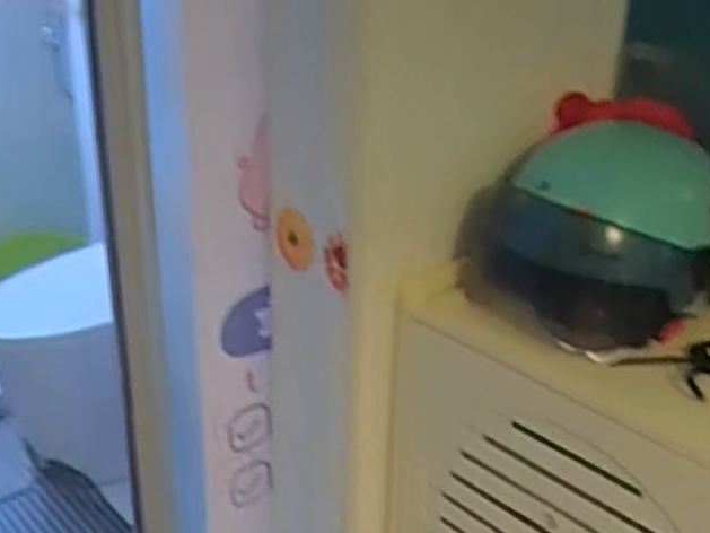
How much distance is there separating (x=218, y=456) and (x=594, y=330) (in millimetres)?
479

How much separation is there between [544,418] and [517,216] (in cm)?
17.4

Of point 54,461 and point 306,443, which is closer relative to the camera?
point 306,443

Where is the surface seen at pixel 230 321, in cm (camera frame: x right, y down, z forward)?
(-13.2, 5.8, 92.8)

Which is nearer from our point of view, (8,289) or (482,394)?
(482,394)

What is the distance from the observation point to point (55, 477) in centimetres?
211.2

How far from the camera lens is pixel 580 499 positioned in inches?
28.44

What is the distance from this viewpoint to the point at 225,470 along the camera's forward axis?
1030mm

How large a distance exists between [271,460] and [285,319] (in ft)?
0.668

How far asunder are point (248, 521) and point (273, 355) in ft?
0.864

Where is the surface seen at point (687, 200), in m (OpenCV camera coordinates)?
(0.286, -0.057, 0.741)

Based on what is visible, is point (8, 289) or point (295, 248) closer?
point (295, 248)

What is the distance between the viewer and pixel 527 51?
769 mm

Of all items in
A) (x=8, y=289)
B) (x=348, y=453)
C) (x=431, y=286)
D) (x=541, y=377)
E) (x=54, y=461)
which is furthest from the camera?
(x=54, y=461)

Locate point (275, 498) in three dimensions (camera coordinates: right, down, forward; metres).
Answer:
(-0.096, 0.283, 1.064)

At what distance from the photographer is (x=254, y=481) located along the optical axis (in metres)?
1.040

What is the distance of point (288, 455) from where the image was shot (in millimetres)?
1006

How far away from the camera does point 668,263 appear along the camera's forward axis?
755 millimetres

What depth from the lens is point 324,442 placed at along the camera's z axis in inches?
38.80

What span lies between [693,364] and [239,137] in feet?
1.668

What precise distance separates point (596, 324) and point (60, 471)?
5.563 ft

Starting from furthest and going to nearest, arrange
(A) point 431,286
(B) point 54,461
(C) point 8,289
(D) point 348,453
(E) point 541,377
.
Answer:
(B) point 54,461
(C) point 8,289
(D) point 348,453
(A) point 431,286
(E) point 541,377

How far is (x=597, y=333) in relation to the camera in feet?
2.521
